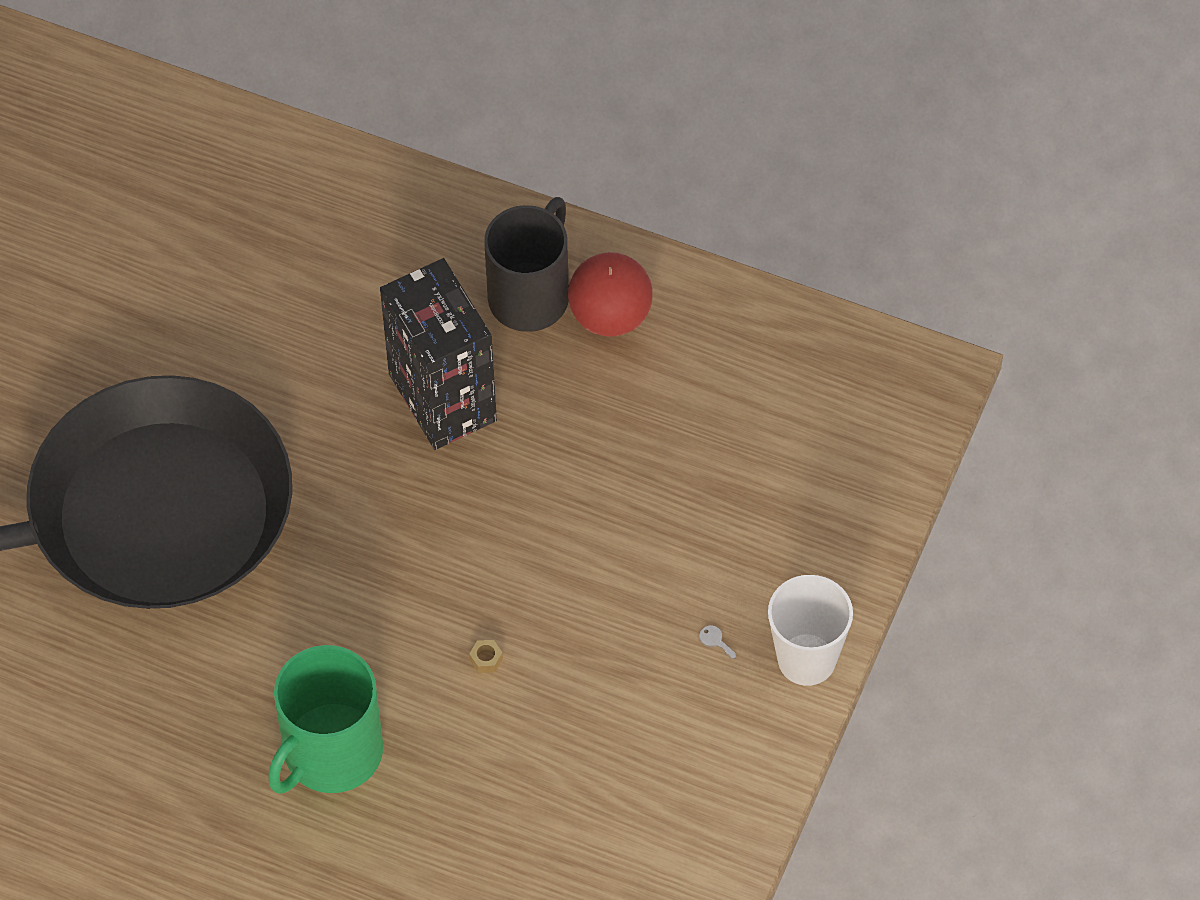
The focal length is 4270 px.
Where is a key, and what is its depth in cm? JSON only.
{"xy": [715, 640], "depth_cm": 381.2}
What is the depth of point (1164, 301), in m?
4.915
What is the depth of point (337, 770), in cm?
370.6
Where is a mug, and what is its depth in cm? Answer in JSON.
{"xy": [528, 266], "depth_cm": 400.5}
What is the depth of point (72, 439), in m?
3.892
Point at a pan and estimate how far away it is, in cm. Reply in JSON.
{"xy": [157, 492], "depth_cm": 389.0}
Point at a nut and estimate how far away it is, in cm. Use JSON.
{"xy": [482, 648], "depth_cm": 380.5}
